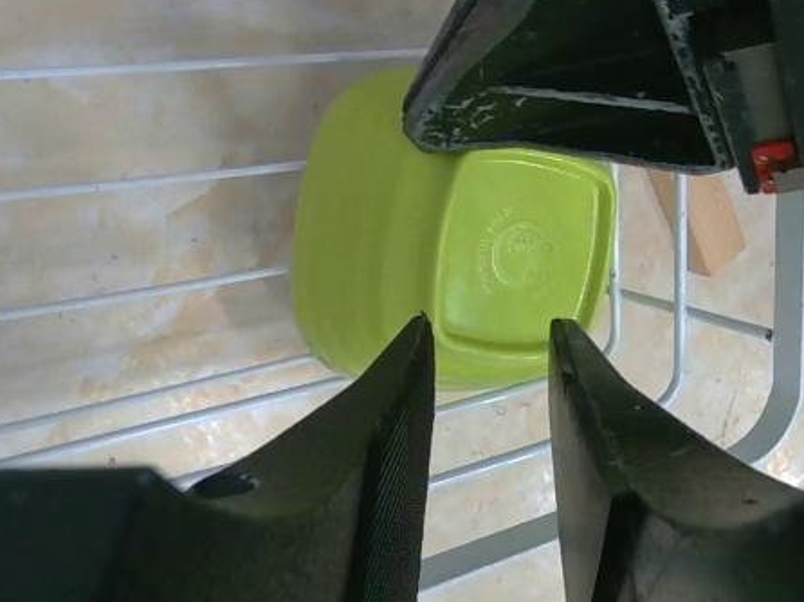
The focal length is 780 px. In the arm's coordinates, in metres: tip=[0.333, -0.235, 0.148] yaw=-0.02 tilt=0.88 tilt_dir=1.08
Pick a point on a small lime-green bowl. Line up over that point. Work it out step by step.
Small lime-green bowl: pixel (460, 238)
Going straight down, the gripper lands at: (373, 286)
Error right in the image ≈ 0.022 m
Error up in the image ≈ 0.012 m
Image right, in the arm's axes = (cos(yaw), sin(yaw)) = (cos(-0.02), sin(-0.02)) = (1.000, -0.020)
Image up, in the arm's axes = (-sin(yaw), cos(yaw)) = (0.020, 1.000)
Move = error right · image right + error up · image up = 0.022 · (1.000, -0.020) + 0.012 · (0.020, 1.000) = (0.022, 0.012) m
New position = tip + move = (0.333, -0.235) + (0.022, 0.012) = (0.355, -0.223) m
Distance to move = √(0.022² + 0.012²) = 0.025 m
Lined up before the move (within 0.02 m)? 0.025 ≥ 0.02, so no
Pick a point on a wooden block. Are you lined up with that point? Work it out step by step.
Wooden block: pixel (716, 237)
Going straight down, the gripper lands at: (373, 286)
Error right in the image ≈ 0.176 m
Error up in the image ≈ 0.000 m
Image right, in the arm's axes = (cos(yaw), sin(yaw)) = (cos(-0.02), sin(-0.02)) = (1.000, -0.020)
Image up, in the arm's axes = (-sin(yaw), cos(yaw)) = (0.020, 1.000)
Move = error right · image right + error up · image up = 0.176 · (1.000, -0.020) + 0.000 · (0.020, 1.000) = (0.176, -0.004) m
New position = tip + move = (0.333, -0.235) + (0.176, -0.004) = (0.509, -0.239) m
Distance to move = √(0.176² + (-0.004)²) = 0.176 m
Lined up (within 0.02 m)? 0.176 ≥ 0.02, so no
